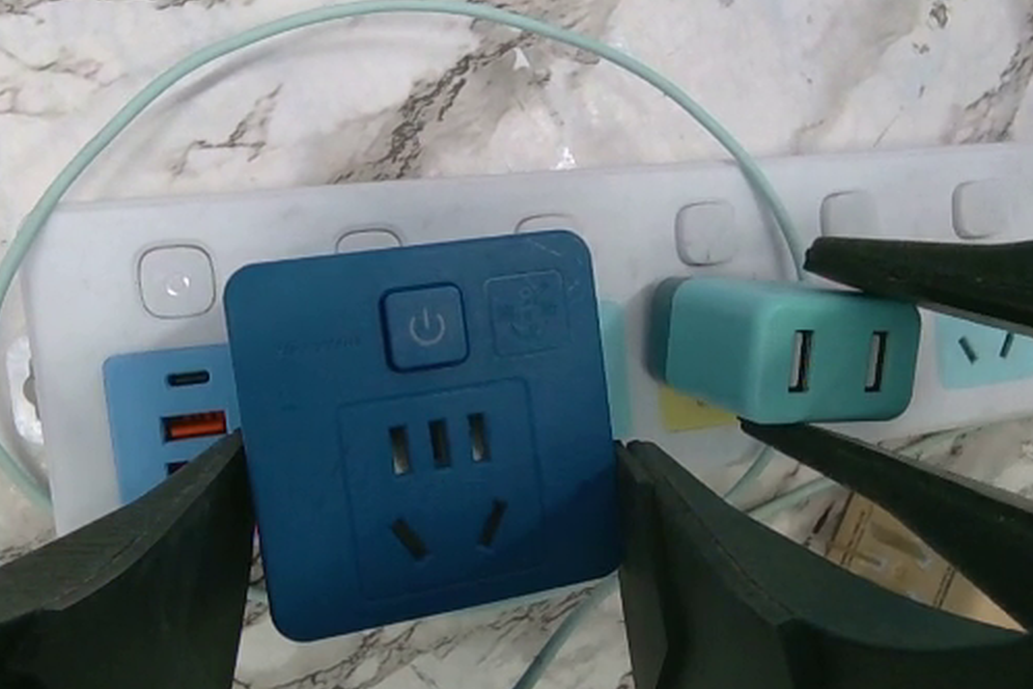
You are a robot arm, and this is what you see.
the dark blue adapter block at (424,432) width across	5.7 centimeters
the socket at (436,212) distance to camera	18.6 centimeters
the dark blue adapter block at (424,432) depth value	12.7 centimeters
